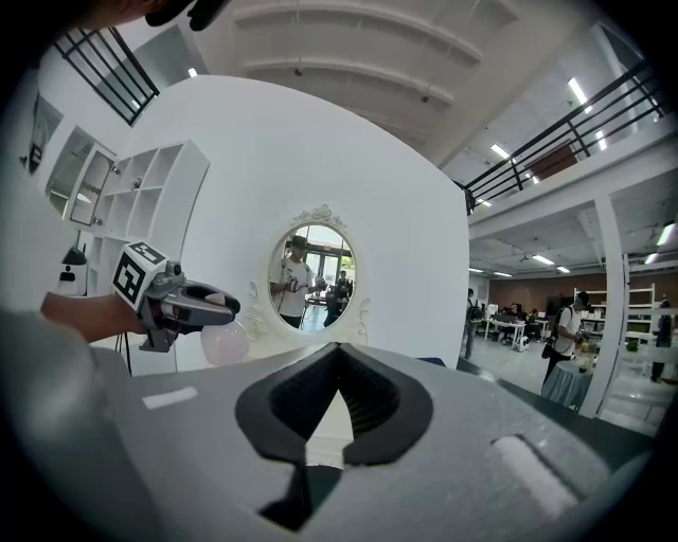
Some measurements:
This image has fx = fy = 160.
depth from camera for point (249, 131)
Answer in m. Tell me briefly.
About 0.801 meters.
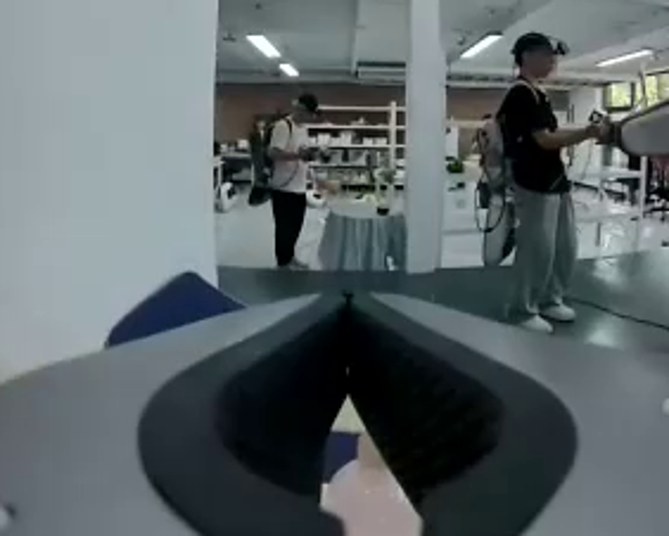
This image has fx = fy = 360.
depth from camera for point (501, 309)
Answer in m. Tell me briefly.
About 2.181 meters.
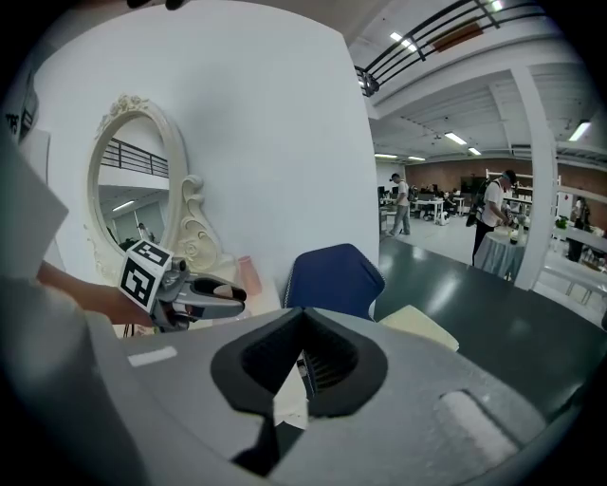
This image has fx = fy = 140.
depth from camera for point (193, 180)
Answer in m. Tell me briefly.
About 0.366 meters.
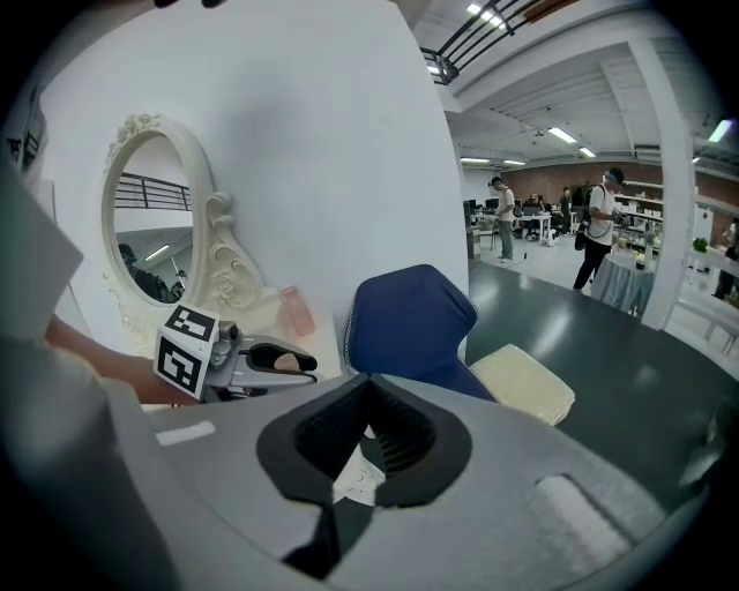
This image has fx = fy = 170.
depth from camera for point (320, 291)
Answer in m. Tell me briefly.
About 0.518 meters.
